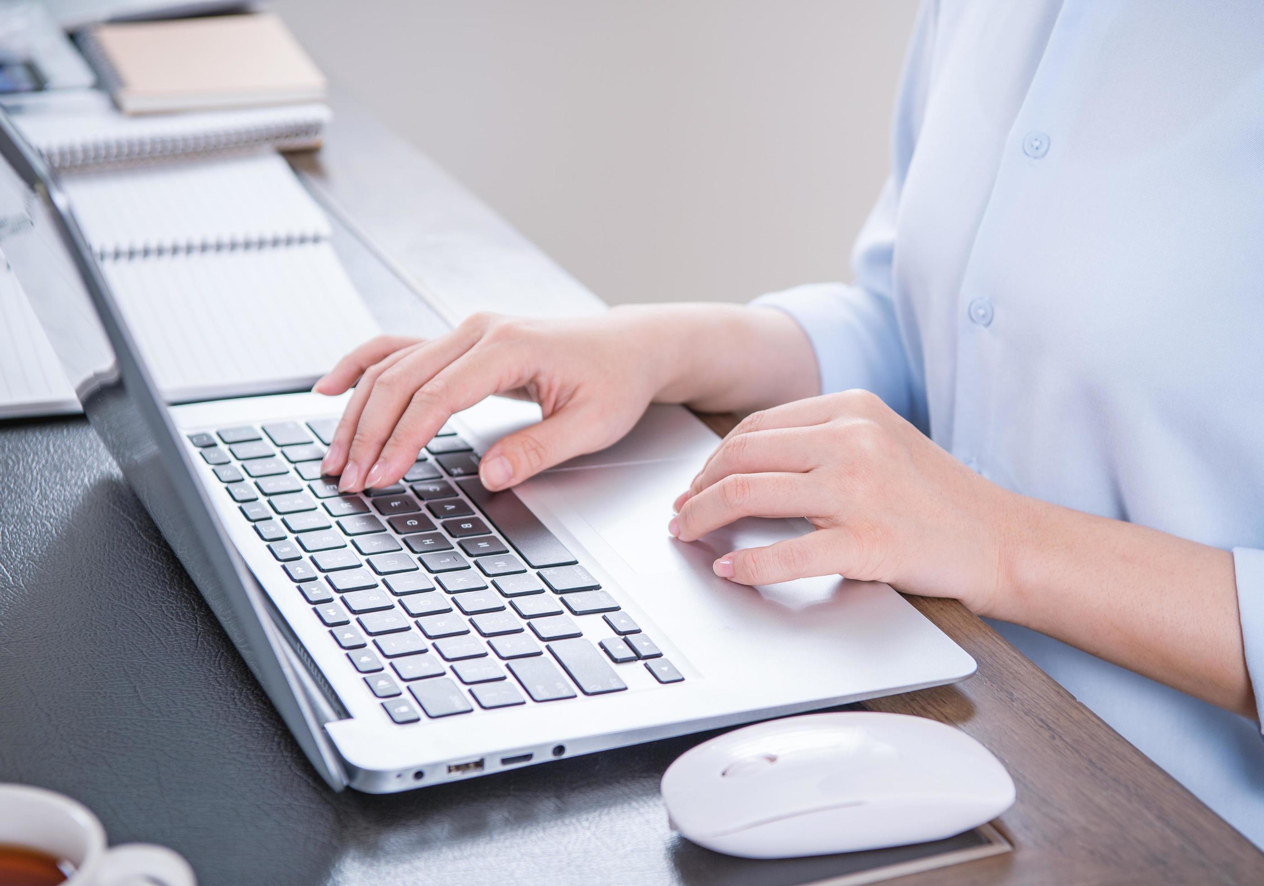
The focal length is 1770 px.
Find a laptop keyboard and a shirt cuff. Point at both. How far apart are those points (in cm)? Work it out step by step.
Laptop keyboard: at (431, 578), depth ≈ 67.6 cm
Shirt cuff: at (849, 339), depth ≈ 93.7 cm
Offset across the image ≈ 22.0 cm
Depth offset = 93.7 − 67.6 = 26.1 cm
Straight-line distance = √(offset across the image² + depth offset²) = √(22.0² + 26.1²) = 34.1 cm
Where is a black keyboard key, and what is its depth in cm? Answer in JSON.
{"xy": [517, 525], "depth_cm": 72.6}
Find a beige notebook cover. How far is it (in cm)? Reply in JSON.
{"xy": [202, 63], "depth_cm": 122.1}
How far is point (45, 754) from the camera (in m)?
0.604
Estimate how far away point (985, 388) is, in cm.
86.3
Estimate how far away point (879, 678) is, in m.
0.645
